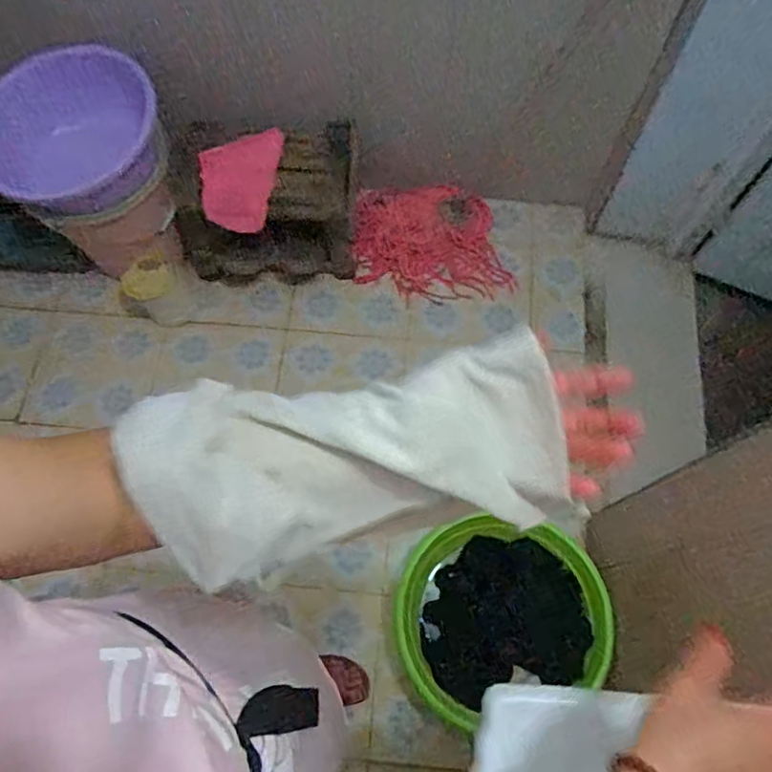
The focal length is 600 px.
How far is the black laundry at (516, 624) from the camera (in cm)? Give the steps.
Edge pixels: (477, 536), (477, 712)
True size: about 35.6 cm
Size in the image = 712 - 536 = 176 px
Distance from the camera = focal length * true size / size in the image = 600 * 35.6 / 176 = 121.4 cm
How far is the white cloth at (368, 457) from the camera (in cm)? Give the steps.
Edge pixels: (126, 495), (559, 408)
True size: about 28.3 cm
Size in the image = sqrt((559 - 126)^2 + (495 - 408)^2) = 442 px
Distance from the camera = focal length * true size / size in the image = 600 * 28.3 / 442 = 38.4 cm
